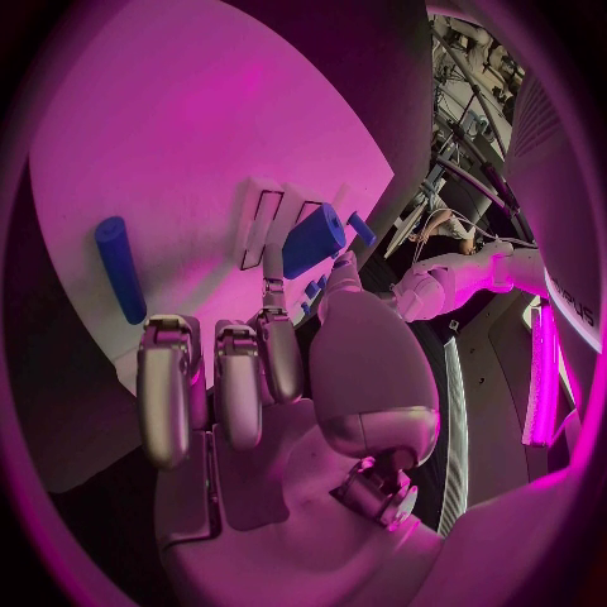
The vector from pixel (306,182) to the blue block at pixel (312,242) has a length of 4 cm.
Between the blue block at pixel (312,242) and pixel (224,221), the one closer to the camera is pixel (224,221).
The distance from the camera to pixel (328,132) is 10 cm.
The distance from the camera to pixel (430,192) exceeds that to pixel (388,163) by 73 cm.
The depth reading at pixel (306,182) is 13 cm.
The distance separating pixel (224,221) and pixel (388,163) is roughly 25 cm.
